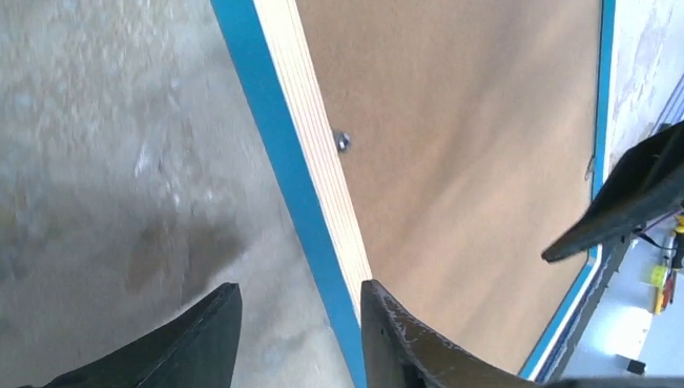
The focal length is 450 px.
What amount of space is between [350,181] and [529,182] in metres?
0.203

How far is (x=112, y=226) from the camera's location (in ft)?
0.410

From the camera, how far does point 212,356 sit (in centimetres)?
10.2

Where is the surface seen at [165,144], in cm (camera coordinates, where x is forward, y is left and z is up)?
(13.2, 5.2, 1.5)

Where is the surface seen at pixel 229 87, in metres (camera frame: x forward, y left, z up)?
(0.145, 0.036, 0.034)

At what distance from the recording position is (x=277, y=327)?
18.0 cm

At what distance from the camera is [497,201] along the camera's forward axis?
0.308 metres

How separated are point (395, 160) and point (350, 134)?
0.116 feet

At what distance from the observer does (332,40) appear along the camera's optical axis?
6.71 inches

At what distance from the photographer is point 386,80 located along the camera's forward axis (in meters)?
0.197

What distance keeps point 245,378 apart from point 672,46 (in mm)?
718

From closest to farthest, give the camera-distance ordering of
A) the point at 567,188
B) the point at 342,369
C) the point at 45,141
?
1. the point at 45,141
2. the point at 342,369
3. the point at 567,188

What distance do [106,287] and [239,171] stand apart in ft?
0.179

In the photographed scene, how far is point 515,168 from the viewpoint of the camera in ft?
1.047

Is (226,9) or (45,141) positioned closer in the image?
(45,141)

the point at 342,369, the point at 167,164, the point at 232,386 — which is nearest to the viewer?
the point at 167,164

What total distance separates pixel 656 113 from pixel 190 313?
0.713m

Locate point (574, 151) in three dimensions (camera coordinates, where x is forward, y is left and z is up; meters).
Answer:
(0.406, -0.204, 0.037)

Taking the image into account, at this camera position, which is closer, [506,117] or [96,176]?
[96,176]

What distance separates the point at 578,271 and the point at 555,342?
0.089 meters

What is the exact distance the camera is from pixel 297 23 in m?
0.152

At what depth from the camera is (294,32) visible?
0.150 meters

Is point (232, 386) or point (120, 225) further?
point (232, 386)
